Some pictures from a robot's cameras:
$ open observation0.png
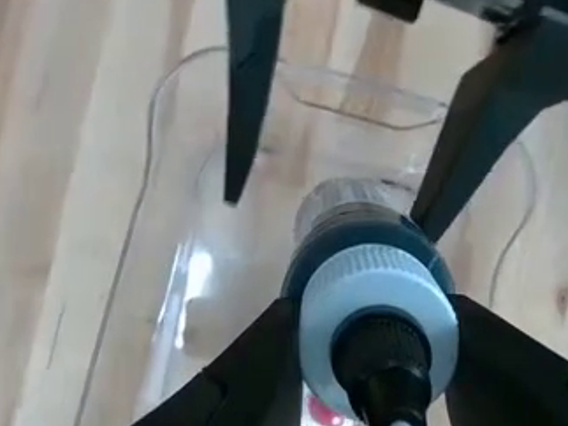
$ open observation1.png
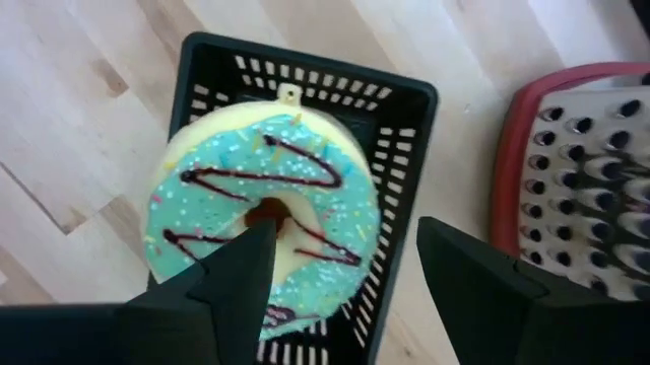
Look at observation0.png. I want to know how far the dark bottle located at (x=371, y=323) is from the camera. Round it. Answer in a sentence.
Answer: The distance from the camera to the dark bottle located at (x=371, y=323) is 9 cm.
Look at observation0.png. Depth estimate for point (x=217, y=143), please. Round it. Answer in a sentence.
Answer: The range from the camera to point (x=217, y=143) is 35 cm.
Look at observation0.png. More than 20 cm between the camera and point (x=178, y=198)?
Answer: Yes.
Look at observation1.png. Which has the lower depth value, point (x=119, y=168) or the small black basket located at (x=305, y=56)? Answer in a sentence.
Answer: From the camera's viewpoint, the closer of point (x=119, y=168) and the small black basket located at (x=305, y=56) is the small black basket located at (x=305, y=56).
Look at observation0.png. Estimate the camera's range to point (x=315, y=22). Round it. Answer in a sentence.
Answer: Point (x=315, y=22) is at a depth of 36 cm.
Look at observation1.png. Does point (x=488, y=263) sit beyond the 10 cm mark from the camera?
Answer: No.
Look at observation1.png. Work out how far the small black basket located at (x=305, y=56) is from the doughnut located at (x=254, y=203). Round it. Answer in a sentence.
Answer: The distance from the small black basket located at (x=305, y=56) to the doughnut located at (x=254, y=203) is 7 cm.
